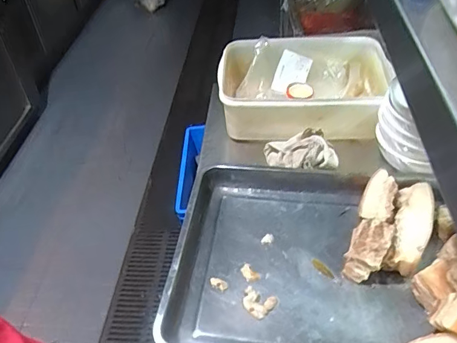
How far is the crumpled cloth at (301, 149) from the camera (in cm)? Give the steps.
Endpoints: (263, 151), (336, 153)
Real span ≈ 15.5 cm
Apparent span = √((336 - 263)² + (153 - 151)²) = 73 px
Focal length ≈ 440 px
Distance = focal length × real span / apparent span = 440 × 15.5 / 73 = 93.4 cm
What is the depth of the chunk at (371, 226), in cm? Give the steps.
Endpoints: (387, 171), (354, 282)
Real span ≈ 20.2 cm
Apparent span = √((387 - 354)² + (282 - 171)²) = 116 px
Distance = focal length × real span / apparent span = 440 × 20.2 / 116 = 76.6 cm
